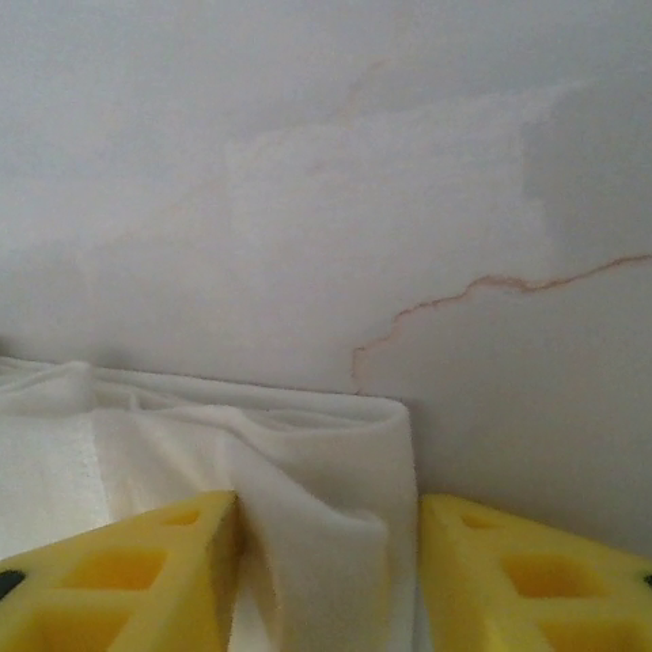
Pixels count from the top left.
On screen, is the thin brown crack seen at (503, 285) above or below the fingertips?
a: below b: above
b
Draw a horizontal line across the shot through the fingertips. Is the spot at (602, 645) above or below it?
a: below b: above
a
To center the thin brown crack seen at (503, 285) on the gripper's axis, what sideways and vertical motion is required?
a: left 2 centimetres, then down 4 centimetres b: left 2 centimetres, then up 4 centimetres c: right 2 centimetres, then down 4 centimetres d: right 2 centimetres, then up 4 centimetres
d
